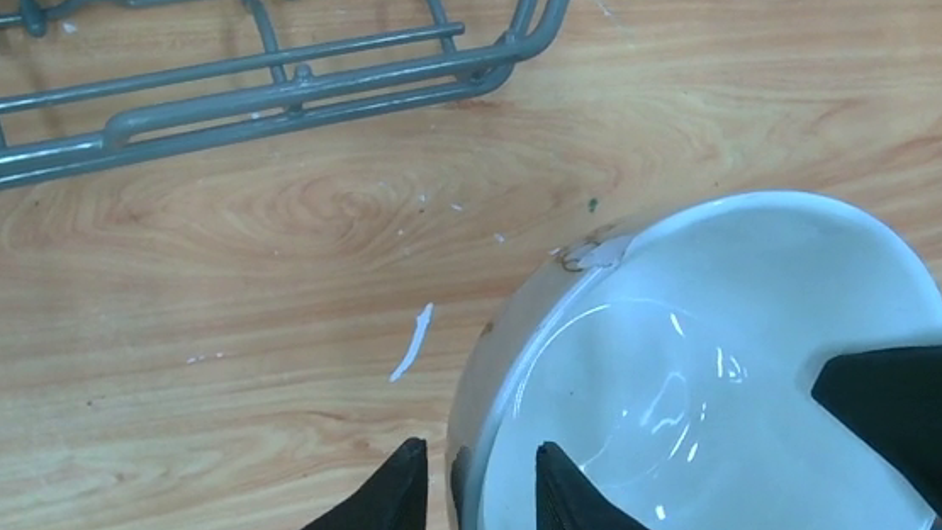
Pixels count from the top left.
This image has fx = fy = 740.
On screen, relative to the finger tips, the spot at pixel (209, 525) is lower.
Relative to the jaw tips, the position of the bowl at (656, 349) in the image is higher.
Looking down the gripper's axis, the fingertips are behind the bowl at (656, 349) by 1.8 in.
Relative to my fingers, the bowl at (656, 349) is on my right.
